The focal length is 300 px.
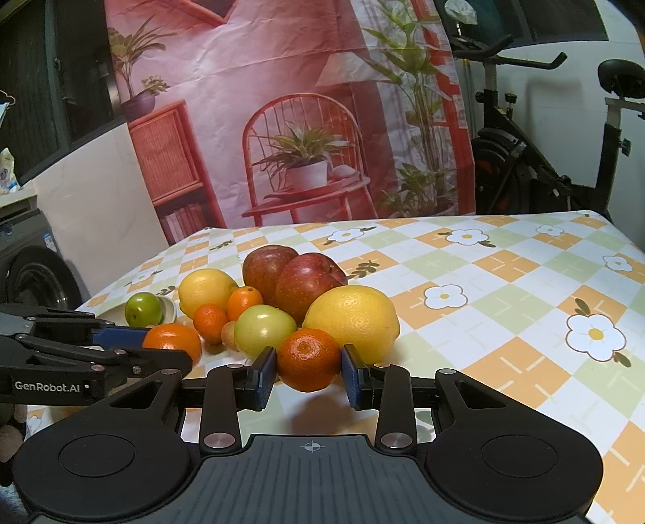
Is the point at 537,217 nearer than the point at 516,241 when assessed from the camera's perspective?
No

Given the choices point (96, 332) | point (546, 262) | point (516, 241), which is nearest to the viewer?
point (96, 332)

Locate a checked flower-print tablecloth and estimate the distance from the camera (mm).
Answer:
(504, 290), 226 mm

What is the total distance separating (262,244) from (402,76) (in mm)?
896

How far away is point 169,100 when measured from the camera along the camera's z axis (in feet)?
2.453

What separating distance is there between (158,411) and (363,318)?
133 millimetres

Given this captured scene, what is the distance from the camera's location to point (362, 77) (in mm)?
859

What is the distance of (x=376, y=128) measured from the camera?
0.951 metres

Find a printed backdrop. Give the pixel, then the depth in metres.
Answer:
[282, 120], 0.872 metres

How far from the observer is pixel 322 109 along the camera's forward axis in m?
0.885

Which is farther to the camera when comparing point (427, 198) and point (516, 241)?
point (427, 198)

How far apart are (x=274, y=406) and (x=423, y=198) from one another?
1.103 metres

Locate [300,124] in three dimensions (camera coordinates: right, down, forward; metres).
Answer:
(-0.030, -0.518, 0.891)

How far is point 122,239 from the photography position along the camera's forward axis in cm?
115.0

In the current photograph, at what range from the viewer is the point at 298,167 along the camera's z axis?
94.9 cm

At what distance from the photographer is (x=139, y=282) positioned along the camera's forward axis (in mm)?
500

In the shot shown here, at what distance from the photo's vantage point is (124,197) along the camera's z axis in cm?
108.6

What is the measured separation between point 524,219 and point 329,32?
90.3cm

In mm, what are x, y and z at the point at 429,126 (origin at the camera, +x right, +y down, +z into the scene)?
(462, -599, 982)
